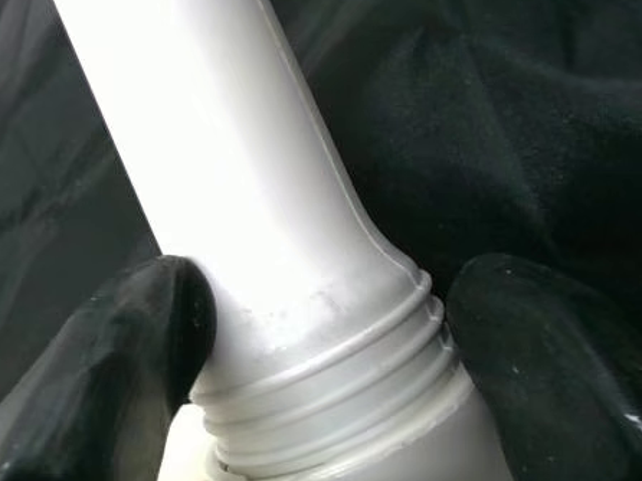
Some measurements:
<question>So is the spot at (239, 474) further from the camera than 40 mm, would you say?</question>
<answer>Yes.</answer>
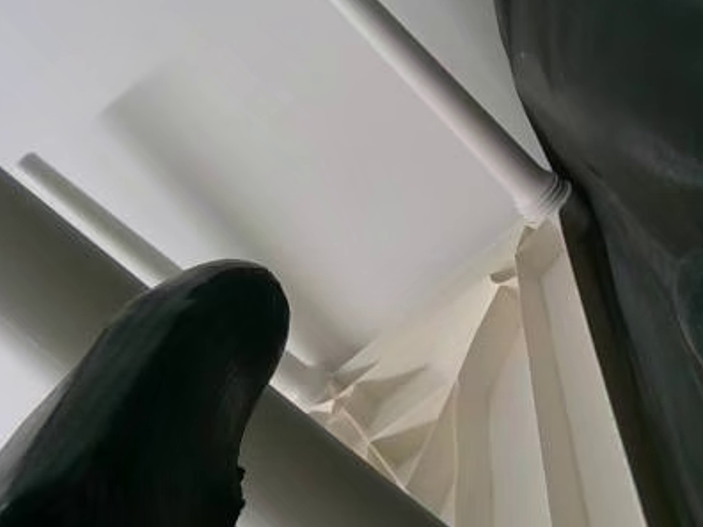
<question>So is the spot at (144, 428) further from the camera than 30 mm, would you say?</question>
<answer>Yes.</answer>
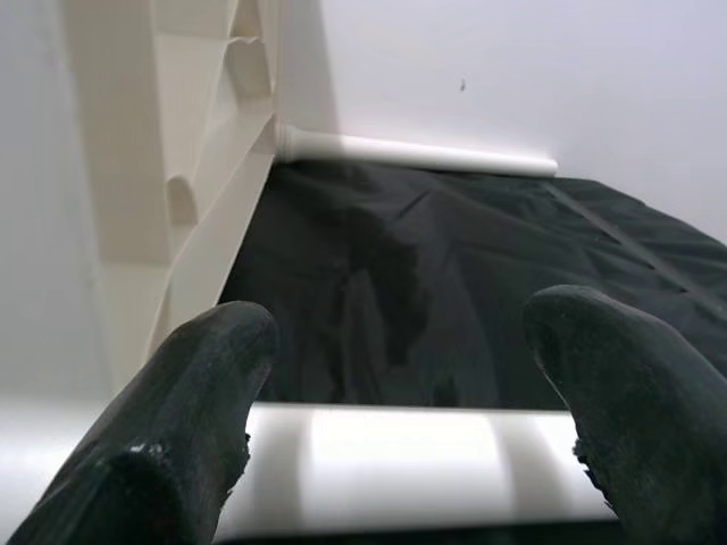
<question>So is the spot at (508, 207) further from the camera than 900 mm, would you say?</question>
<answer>No.</answer>
